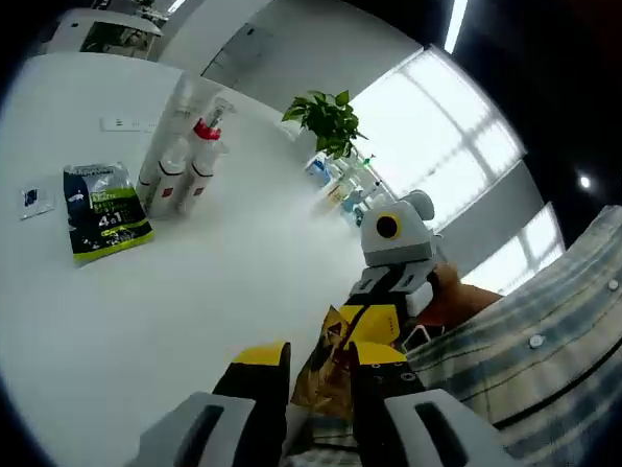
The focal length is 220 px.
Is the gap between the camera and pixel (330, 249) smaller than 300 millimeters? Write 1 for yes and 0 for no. 0
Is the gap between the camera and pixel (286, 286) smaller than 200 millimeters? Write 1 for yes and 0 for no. 0
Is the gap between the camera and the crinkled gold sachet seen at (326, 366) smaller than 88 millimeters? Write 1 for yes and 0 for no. 0
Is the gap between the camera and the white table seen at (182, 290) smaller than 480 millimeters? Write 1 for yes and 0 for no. 1
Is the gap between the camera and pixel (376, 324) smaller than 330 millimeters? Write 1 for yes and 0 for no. 1
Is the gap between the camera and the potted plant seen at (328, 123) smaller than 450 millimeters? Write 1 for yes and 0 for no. 0
